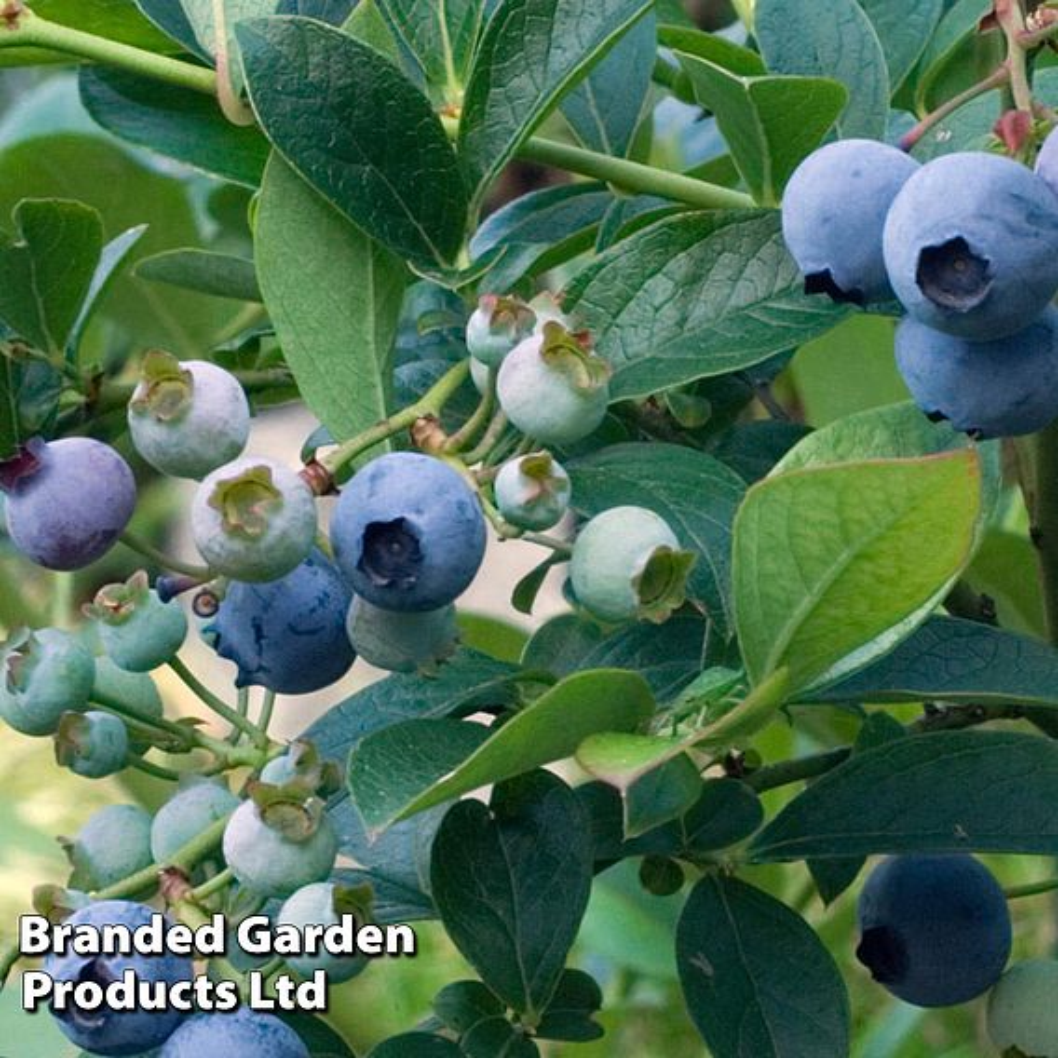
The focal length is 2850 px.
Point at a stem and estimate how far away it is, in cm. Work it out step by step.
Location: (399, 420)
Opposite edges: (325, 468), (468, 371)
Apparent size = √((468 - 325)² + (468 - 371)²) = 173 px
Physical size ≈ 1.7 cm
Depth = focal length · physical size / apparent size = 2850 · 1.7 / 173 = 28.0 cm
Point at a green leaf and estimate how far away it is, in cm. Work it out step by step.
Location: (487, 751)
Opposite edges: (352, 792), (647, 691)
Apparent size = √((647 - 352)² + (792 - 691)²) = 312 px
Physical size ≈ 2.9 cm
Depth = focal length · physical size / apparent size = 2850 · 2.9 / 312 = 26.5 cm
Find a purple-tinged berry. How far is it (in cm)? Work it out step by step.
Location: (408, 533)
Opposite edges: (392, 455), (425, 610)
Apparent size = √((425 - 392)² + (610 - 455)²) = 158 px
Physical size ≈ 1.5 cm
Depth = focal length · physical size / apparent size = 2850 · 1.5 / 158 = 27.1 cm
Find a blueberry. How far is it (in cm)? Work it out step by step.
Location: (844, 217)
Opposite edges: (831, 297), (855, 140)
Apparent size = √((855 - 831)² + (297 - 140)²) = 159 px
Physical size ≈ 1.5 cm
Depth = focal length · physical size / apparent size = 2850 · 1.5 / 159 = 26.9 cm
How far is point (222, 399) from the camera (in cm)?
28.0
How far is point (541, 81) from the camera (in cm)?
30.5
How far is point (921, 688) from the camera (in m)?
0.294
